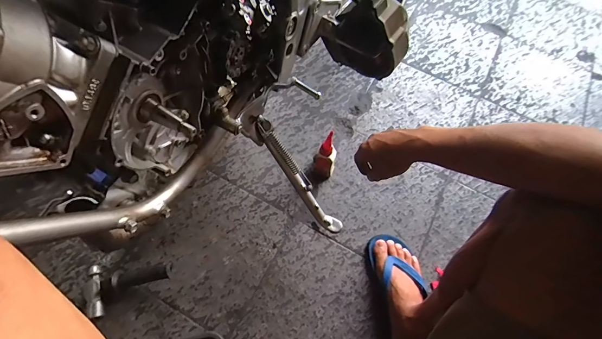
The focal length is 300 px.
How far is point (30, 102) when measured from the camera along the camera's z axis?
0.750 feet

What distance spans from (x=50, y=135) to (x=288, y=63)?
1.069ft

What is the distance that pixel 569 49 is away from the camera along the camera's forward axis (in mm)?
981

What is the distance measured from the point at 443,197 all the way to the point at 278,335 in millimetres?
512

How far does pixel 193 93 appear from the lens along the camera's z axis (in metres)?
0.395

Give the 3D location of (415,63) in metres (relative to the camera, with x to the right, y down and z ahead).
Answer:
(0.348, -0.324, 0.929)

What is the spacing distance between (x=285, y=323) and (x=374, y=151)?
0.422m

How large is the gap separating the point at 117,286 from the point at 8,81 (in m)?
0.523

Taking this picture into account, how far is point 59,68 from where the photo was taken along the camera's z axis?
249 mm

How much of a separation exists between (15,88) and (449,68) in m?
1.001

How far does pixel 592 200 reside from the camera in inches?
11.38

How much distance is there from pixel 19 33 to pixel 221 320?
1.967 ft

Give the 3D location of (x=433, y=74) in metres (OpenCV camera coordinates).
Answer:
(0.401, -0.288, 0.926)

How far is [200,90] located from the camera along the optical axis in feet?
1.299

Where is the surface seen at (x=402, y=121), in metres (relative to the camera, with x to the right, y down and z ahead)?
(0.284, -0.133, 0.852)

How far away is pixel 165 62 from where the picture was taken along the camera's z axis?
34.7 centimetres

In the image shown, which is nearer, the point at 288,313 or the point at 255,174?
the point at 288,313

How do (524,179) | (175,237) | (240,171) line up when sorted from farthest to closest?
(240,171) > (175,237) > (524,179)

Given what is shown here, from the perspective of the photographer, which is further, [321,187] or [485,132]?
[321,187]

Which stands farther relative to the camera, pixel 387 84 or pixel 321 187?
pixel 387 84

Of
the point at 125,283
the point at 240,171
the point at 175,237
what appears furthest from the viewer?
the point at 240,171

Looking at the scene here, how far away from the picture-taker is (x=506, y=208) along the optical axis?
0.355 metres

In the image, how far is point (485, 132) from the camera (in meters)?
0.352
